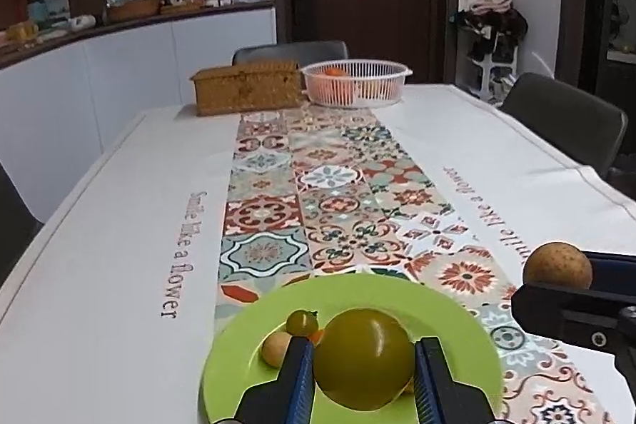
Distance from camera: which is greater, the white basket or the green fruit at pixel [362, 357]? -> the white basket
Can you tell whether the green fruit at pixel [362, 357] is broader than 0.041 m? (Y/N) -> N
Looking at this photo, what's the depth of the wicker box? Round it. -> 0.93 m
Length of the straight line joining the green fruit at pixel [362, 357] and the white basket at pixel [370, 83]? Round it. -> 0.89 m
